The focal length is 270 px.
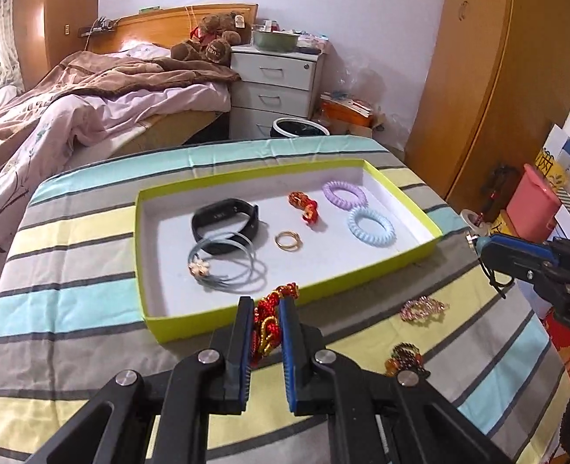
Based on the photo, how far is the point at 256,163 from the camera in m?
0.355

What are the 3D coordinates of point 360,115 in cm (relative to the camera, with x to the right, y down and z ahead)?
(41.3, -62.4, 131.5)

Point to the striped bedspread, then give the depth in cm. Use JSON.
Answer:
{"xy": [66, 310], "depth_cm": 16.1}

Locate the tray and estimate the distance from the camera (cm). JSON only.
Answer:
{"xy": [403, 198], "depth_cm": 29.2}

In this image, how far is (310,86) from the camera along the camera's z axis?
1.067m

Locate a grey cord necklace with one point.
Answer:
[228,270]

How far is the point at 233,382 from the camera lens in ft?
0.232

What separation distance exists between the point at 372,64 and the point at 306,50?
0.516m

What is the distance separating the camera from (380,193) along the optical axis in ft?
1.062

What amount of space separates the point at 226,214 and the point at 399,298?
0.599 feet

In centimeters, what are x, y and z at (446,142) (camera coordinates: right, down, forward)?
(67.5, -36.9, 92.5)

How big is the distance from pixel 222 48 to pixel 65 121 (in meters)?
0.818

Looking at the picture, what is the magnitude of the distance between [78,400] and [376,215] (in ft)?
1.089

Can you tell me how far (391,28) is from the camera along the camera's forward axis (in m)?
1.118

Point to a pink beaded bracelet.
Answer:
[422,307]

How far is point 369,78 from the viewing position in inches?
53.15

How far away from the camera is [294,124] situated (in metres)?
1.161

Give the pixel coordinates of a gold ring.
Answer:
[288,240]

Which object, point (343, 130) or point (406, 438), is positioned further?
point (343, 130)

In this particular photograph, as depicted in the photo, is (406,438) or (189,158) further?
(189,158)

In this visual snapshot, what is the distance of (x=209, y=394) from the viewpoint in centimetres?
6.6

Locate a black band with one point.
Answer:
(226, 220)

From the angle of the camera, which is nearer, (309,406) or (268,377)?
(309,406)
